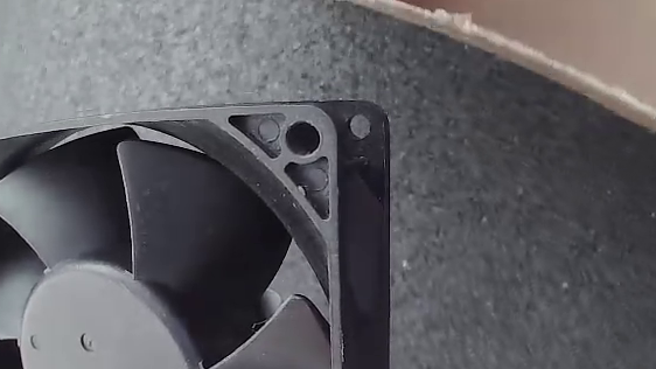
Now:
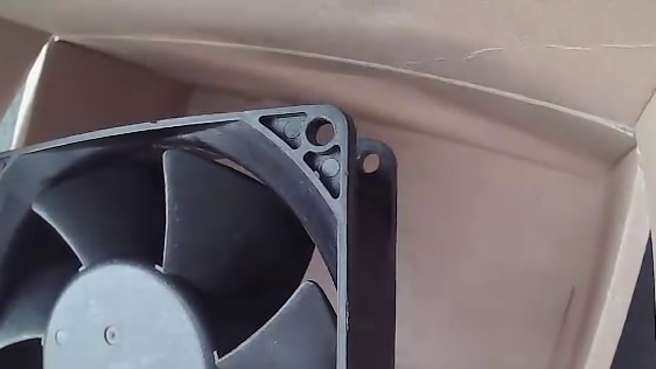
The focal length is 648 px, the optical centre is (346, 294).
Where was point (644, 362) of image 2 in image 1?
out of view
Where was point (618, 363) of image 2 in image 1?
out of view
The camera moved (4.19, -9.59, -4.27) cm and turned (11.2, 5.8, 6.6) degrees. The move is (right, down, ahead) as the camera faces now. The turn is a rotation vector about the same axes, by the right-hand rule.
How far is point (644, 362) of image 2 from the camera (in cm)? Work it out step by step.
Same point in image 1: out of view, so can't triangulate
Depth ≈ 20.5 cm
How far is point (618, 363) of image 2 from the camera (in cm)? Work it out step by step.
Same point in image 1: out of view, so can't triangulate
Depth ≈ 20.9 cm
